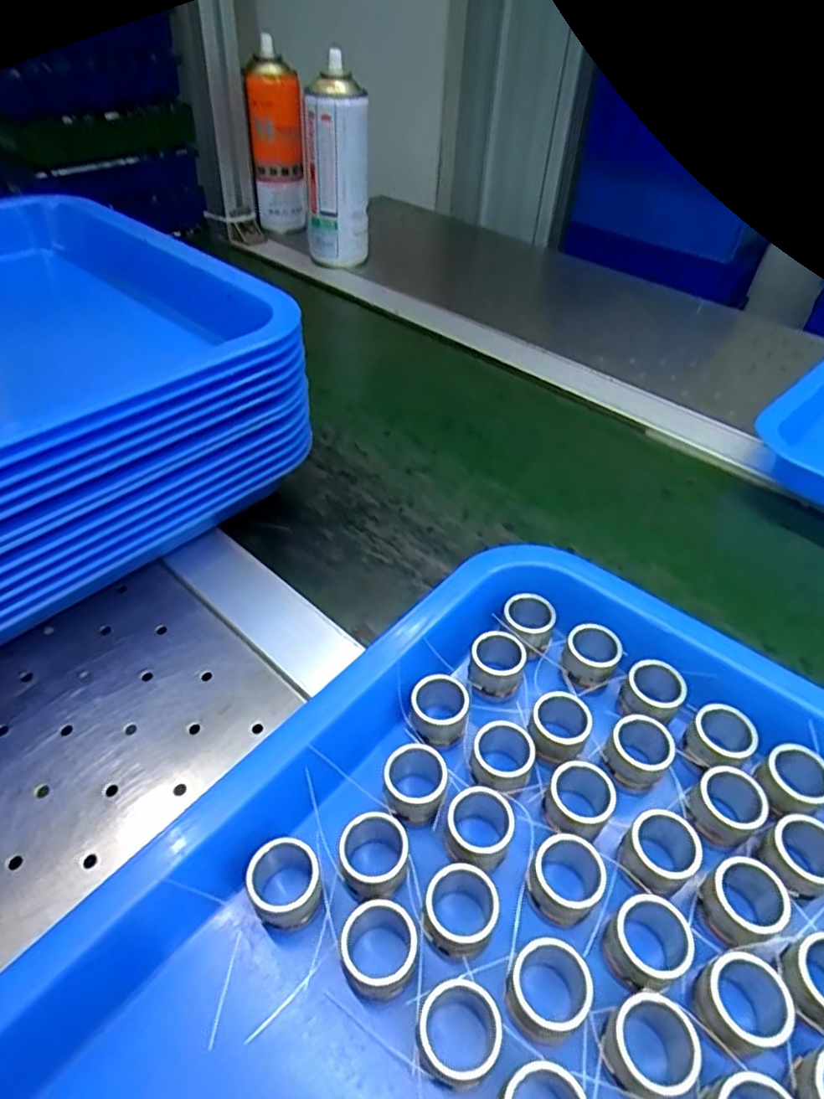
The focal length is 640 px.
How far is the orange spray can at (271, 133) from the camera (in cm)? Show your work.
Edge pixels: (265, 31), (285, 234)
True size ~ 23.7 cm
Apparent size = sqrt((285 - 265)**2 + (234 - 31)**2) = 204 px
Depth = focal length * true size / apparent size = 640 * 23.7 / 204 = 74.4 cm
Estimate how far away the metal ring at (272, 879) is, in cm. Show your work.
Edge pixels: (283, 837), (284, 930)
True size ~ 3.3 cm
Apparent size = sqrt((284 - 283)**2 + (930 - 837)**2) = 93 px
Depth = focal length * true size / apparent size = 640 * 3.3 / 93 = 22.7 cm
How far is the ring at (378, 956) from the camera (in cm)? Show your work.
Edge pixels: (378, 899), (378, 1001)
True size ~ 3.4 cm
Apparent size = 1001 - 899 = 102 px
Depth = focal length * true size / apparent size = 640 * 3.4 / 102 = 21.3 cm
